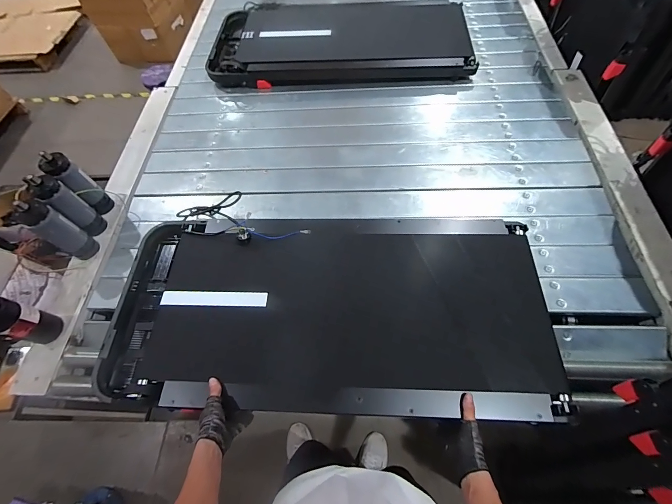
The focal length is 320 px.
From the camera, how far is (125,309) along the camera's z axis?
0.809m

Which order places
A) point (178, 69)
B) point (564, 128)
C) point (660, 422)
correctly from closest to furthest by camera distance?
point (660, 422) < point (564, 128) < point (178, 69)

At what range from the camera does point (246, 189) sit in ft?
3.393

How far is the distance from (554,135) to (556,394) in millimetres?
825

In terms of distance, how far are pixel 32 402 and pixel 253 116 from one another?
1097mm

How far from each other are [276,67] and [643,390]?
4.702 feet

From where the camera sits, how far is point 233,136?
117.1 centimetres

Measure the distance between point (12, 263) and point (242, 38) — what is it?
1150mm

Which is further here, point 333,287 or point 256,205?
point 256,205

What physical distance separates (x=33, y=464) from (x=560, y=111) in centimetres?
244.3

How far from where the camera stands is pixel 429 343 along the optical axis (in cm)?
71.4

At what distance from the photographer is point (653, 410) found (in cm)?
55.4

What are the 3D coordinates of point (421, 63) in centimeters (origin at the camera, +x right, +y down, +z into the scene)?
(32.9, -72.5, 121.7)

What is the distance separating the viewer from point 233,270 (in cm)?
82.2

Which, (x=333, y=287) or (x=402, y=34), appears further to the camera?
(x=402, y=34)

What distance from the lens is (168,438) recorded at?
1.315 metres

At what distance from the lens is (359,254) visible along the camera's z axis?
0.823 metres

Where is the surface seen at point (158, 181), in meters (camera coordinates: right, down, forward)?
(-0.604, -0.241, 1.078)

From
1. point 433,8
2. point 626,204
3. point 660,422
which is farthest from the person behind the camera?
point 433,8

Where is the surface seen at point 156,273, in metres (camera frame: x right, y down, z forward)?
(-0.500, 0.059, 0.880)

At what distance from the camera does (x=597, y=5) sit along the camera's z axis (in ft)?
3.429

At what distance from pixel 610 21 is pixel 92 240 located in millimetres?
1742

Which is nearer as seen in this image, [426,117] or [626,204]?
[626,204]
